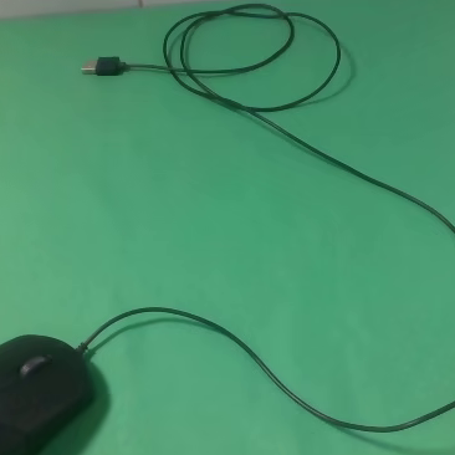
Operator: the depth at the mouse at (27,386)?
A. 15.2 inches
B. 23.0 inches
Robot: A
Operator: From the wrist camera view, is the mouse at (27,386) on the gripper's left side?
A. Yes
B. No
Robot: A
